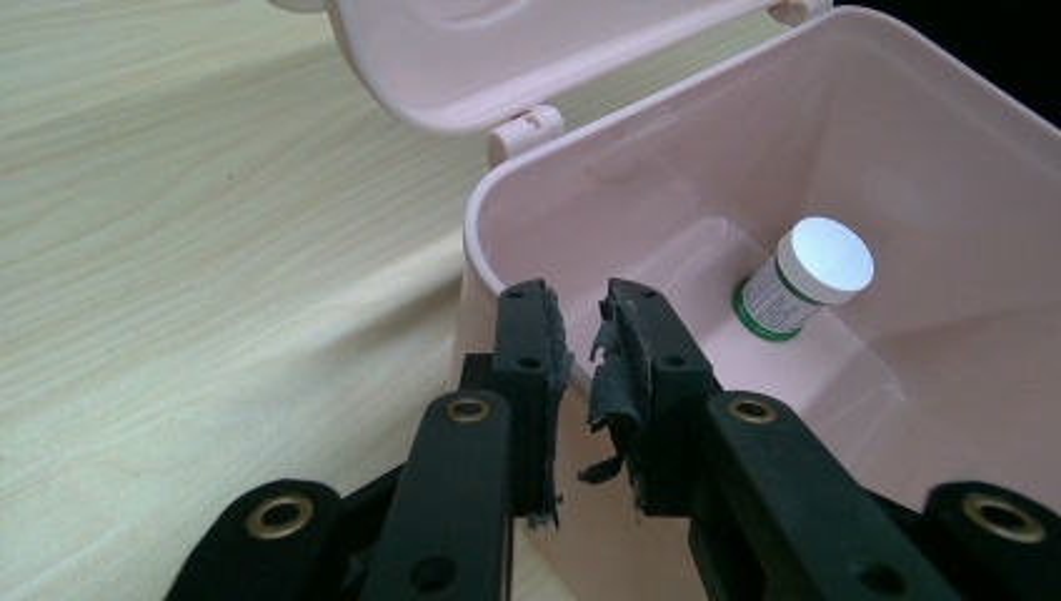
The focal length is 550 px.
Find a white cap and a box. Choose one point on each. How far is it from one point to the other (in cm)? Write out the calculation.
White cap: pixel (824, 254), depth ≈ 24.0 cm
Box: pixel (842, 126), depth ≈ 24.5 cm
Gap in the image plane ≈ 5.9 cm
Depth gap = 24.5 − 24.0 = 0.5 cm
Distance = √(gap in the image plane² + depth gap²) = √(5.9² + 0.5²) = 5.9 cm
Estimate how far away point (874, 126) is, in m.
0.235
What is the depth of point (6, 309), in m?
0.213
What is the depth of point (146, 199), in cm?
25.0
